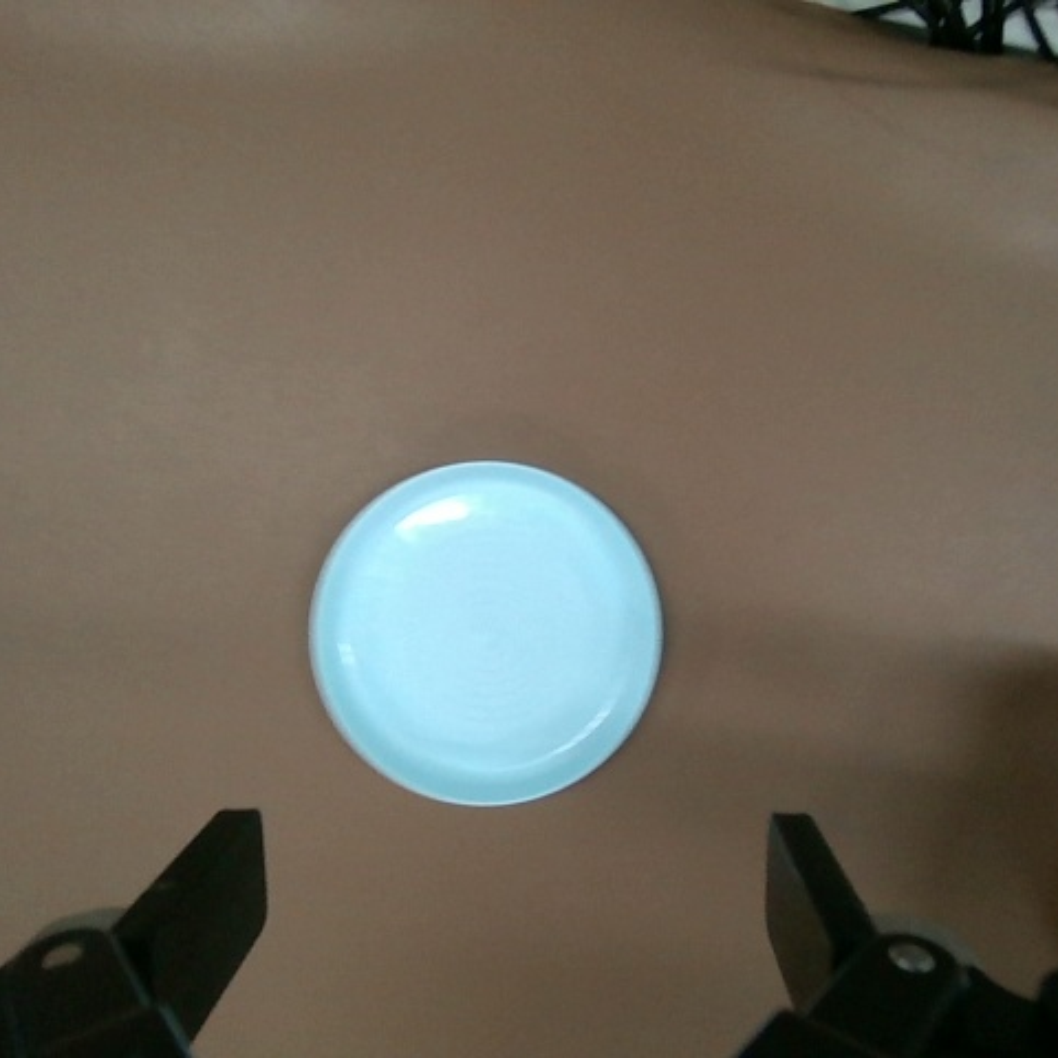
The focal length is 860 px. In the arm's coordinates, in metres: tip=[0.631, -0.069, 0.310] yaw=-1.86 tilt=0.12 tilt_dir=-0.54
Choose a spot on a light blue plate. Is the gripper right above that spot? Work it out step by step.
Light blue plate: pixel (486, 622)
Going straight down, the gripper lands at: (536, 668)
Offset right in the image ≈ -0.026 m
Offset up in the image ≈ 0.026 m
Image right, in the arm's axes = (cos(yaw), sin(yaw)) = (cos(-1.86), sin(-1.86)) = (-0.285, -0.958)
Image up, in the arm's axes = (-sin(yaw), cos(yaw)) = (0.958, -0.285)
Move = offset right × image right + offset up × image up = -0.026 × (-0.285, -0.958) + 0.026 × (0.958, -0.285) = (0.032, 0.017) m
New position = tip + move = (0.631, -0.069) + (0.032, 0.017) = (0.663, -0.052) m
Length of the move = √(0.032² + 0.017²) = 0.036 m
Lined up (within 0.02 m)? 0.036 ≥ 0.02, so no
